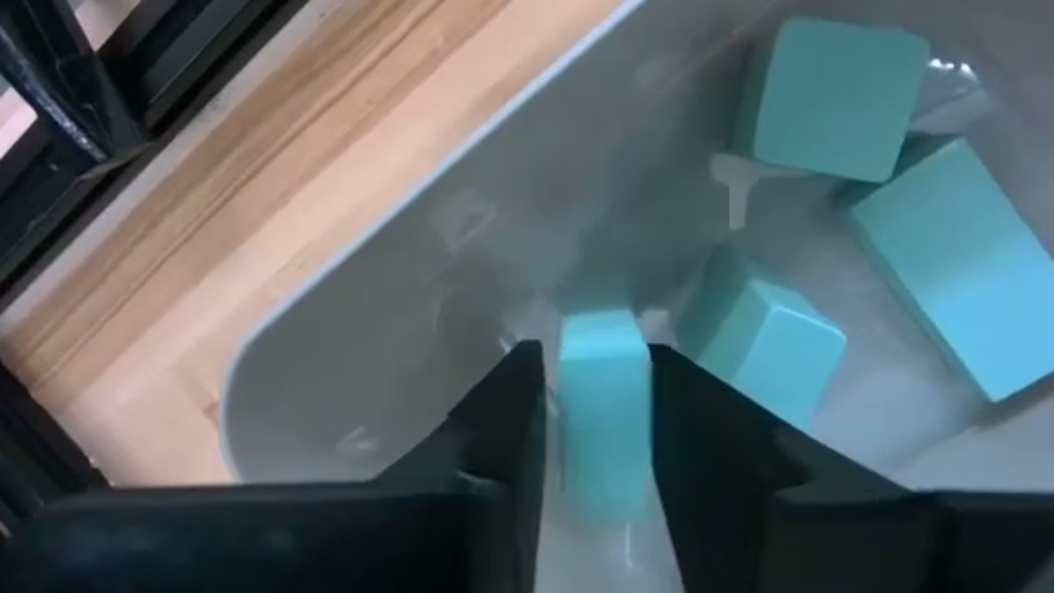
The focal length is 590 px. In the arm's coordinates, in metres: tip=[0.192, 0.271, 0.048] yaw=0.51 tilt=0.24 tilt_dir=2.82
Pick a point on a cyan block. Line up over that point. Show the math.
Cyan block: at (969, 269)
Where the gripper would land: (612, 374)
Error right in the image ≈ 0.081 m
Error up in the image ≈ 0.013 m
Image right, in the arm's axes = (cos(yaw), sin(yaw)) = (cos(0.51), sin(0.51)) = (0.873, 0.488)
Image up, in the arm's axes = (-sin(yaw), cos(yaw)) = (-0.488, 0.873)
Move = error right × image right + error up × image up = 0.081 × (0.873, 0.488) + 0.013 × (-0.488, 0.873) = (0.064, 0.051) m
Target = tip + move = (0.192, 0.271) + (0.064, 0.051) = (0.256, 0.322) m
Length of the move = √(0.064² + 0.051²) = 0.082 m
Lined up already (within 0.02 m)? 0.082 ≥ 0.02, so no
